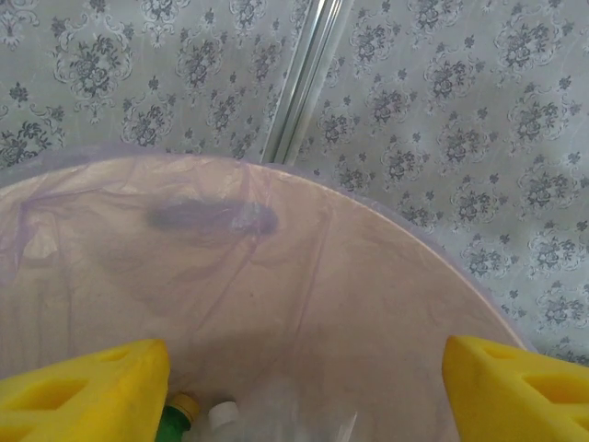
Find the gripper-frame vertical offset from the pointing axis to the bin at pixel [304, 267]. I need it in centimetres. down: 7 centimetres
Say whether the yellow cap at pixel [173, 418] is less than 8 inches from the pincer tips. no
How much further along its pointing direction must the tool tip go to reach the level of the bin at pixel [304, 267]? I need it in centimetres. 16 centimetres
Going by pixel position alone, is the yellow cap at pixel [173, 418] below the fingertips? yes
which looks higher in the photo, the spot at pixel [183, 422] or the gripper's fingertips the gripper's fingertips
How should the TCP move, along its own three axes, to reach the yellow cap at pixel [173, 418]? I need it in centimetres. left: 12 centimetres / down: 24 centimetres / forward: 16 centimetres
